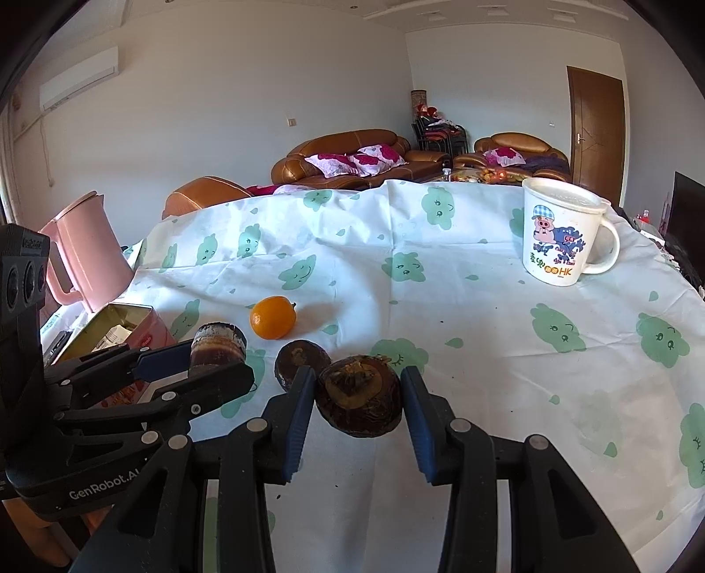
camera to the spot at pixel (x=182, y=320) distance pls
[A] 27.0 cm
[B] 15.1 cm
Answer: [A] 27.0 cm
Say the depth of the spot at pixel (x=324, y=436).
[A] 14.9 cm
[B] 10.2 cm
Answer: [A] 14.9 cm
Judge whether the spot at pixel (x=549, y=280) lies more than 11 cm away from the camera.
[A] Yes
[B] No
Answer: [A] Yes
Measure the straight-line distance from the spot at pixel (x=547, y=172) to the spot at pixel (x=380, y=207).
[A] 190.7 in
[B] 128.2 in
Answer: [B] 128.2 in
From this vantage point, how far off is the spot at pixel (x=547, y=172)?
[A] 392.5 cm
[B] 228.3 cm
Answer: [B] 228.3 cm
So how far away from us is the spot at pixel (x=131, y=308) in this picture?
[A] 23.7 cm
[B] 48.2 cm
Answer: [A] 23.7 cm
